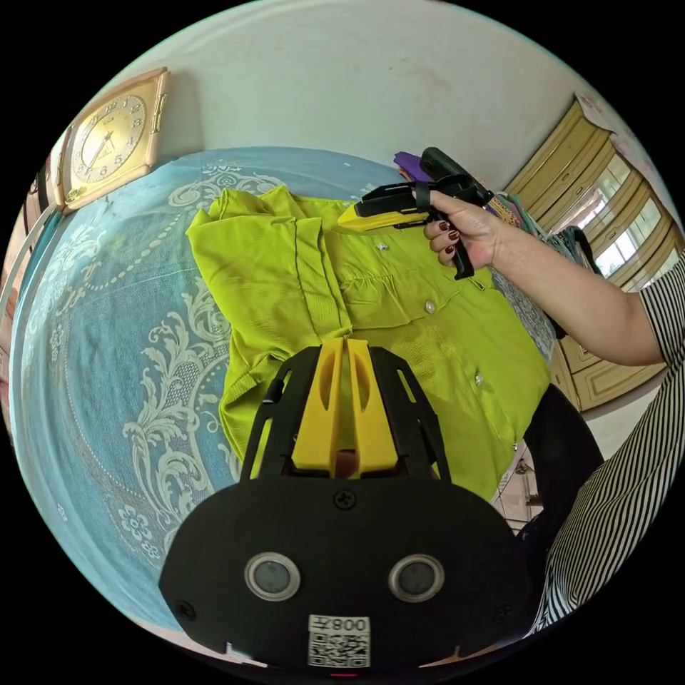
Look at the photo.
What's the camera's distance to point column 247, row 325? Spell it out.

Twenty centimetres.

Is point column 294, row 326 more than 10 centimetres from where the picture was taken? Reply YES or NO.

YES.

Which is farther away in this picture, point column 497, row 457 or point column 207, row 257?

Point column 497, row 457.

